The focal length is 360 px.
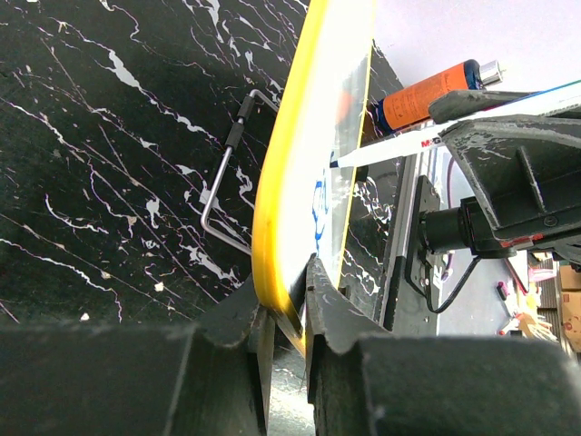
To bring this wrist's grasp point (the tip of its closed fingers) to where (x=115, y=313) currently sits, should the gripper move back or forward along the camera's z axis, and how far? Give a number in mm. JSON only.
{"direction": "forward", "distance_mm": 72}

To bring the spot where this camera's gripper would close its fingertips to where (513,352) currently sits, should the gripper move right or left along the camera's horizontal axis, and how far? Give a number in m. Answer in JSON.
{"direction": "right", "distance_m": 0.023}

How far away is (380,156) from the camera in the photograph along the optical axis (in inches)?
6.47

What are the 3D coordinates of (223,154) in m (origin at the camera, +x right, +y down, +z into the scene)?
(-0.059, -0.057, 0.305)

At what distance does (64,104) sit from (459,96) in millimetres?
227

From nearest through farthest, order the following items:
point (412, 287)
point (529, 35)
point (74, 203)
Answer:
1. point (74, 203)
2. point (412, 287)
3. point (529, 35)

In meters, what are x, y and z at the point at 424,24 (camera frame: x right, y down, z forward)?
(0.221, -0.327, 0.584)

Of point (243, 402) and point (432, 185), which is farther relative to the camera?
point (432, 185)

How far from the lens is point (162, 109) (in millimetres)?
271

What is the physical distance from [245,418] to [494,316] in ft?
2.73

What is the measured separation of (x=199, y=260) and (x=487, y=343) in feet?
0.83

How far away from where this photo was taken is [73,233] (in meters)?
0.21

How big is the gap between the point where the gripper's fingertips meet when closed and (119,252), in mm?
136

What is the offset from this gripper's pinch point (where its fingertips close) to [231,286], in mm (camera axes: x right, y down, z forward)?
(-47, 34, 138)

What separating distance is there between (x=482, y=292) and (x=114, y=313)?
720mm

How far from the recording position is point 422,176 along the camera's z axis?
0.58 m

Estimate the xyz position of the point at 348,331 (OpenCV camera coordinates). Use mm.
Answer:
(12, 24, 76)

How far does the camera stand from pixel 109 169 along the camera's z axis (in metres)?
0.23

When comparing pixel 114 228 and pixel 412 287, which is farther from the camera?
pixel 412 287

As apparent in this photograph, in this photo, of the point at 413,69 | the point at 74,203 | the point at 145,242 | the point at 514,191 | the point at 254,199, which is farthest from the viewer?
the point at 413,69

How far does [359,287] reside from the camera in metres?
0.42

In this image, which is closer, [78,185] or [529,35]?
[78,185]

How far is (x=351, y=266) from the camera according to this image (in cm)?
41.2

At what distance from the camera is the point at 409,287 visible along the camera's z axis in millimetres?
496

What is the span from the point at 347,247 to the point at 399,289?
0.393 ft

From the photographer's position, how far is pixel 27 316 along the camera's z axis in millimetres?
189

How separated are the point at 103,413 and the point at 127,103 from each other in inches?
10.35
